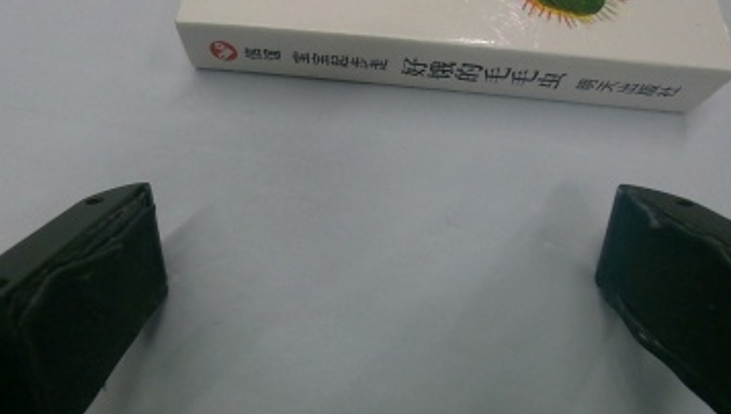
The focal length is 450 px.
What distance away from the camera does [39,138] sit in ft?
0.349

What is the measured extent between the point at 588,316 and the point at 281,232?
0.069m

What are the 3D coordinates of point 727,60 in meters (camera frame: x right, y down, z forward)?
(0.086, -0.035, 0.107)

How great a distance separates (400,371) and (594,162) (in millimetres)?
70

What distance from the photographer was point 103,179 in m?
0.103

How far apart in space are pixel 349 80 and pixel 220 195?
45 millimetres

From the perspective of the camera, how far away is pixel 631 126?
116 millimetres

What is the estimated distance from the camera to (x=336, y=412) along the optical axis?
0.283ft

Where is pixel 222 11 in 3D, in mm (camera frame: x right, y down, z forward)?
(-35, -47, 106)

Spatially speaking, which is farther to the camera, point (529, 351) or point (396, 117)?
point (396, 117)

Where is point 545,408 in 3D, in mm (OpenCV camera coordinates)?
(36, 40, 89)

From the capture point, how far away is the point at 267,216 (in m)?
0.102

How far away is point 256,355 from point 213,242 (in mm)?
27

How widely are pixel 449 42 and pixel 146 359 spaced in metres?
0.096

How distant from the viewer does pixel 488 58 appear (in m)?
0.108

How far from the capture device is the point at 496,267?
99 millimetres

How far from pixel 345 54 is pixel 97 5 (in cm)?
7.5

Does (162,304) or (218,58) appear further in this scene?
(218,58)

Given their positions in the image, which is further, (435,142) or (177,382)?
(435,142)

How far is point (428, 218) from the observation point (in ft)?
0.339

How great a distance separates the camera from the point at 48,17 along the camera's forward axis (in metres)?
0.121
